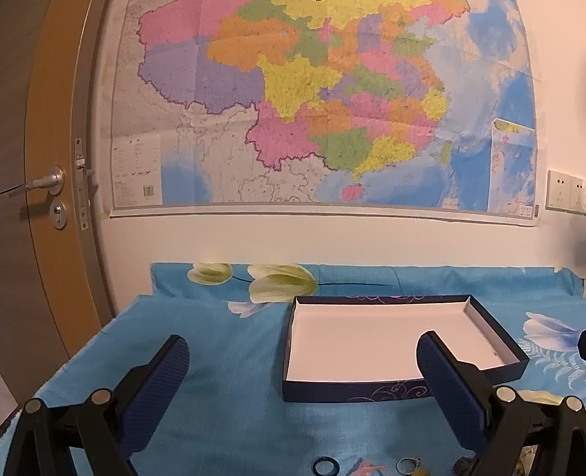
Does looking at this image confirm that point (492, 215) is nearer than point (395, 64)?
No

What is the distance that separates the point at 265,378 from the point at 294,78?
18.05 inches

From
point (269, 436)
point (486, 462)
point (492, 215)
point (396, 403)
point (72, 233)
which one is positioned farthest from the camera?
point (492, 215)

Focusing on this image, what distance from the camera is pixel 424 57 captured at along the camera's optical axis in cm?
39.9

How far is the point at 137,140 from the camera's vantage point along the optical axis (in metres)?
0.486

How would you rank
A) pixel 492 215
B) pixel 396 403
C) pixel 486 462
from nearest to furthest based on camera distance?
pixel 486 462 → pixel 396 403 → pixel 492 215

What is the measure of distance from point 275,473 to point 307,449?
3.8 cm

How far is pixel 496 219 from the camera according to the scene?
46.1cm

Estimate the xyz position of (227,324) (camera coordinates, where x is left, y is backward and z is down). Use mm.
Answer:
(97, -396, 126)

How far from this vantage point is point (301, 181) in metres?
0.482

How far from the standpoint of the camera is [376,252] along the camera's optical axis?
0.501m

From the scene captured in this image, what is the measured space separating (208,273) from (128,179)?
26.3 cm

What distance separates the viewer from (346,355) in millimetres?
325

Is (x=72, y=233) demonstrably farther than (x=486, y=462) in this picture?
Yes

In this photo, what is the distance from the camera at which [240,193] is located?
49.7 centimetres

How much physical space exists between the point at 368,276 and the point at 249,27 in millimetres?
514

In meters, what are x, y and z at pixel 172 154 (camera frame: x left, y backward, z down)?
(0.228, -0.489, -0.161)

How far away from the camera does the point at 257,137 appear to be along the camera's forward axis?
469mm

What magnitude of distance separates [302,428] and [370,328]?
7.68 inches

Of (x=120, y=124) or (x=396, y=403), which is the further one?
(x=120, y=124)

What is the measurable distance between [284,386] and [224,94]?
46.7 cm

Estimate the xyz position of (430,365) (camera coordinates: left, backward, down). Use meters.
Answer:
(-0.049, -0.085, 0.045)

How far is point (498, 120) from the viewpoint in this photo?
413 mm
